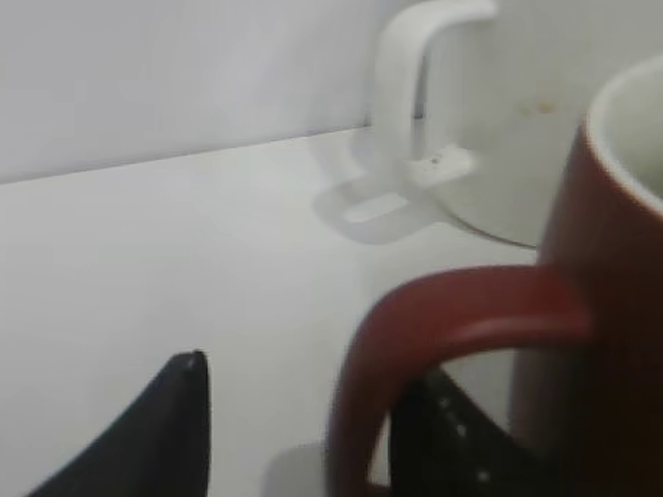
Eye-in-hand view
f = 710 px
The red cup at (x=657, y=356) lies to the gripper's right.
